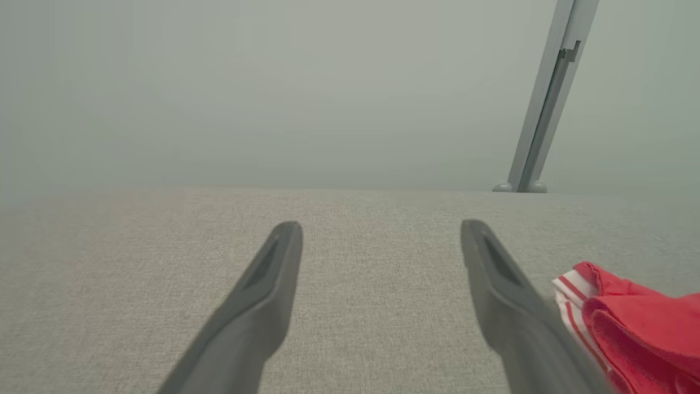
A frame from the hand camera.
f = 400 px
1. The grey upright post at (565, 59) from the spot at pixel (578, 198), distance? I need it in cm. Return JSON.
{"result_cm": 33.2}
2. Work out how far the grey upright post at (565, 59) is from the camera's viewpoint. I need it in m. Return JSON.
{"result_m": 0.647}
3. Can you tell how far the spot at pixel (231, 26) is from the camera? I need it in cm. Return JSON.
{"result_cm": 58.6}
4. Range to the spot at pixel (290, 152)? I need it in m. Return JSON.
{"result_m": 0.686}
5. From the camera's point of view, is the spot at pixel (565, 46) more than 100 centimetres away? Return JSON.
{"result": false}
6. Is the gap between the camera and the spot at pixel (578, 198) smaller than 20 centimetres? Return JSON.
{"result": false}
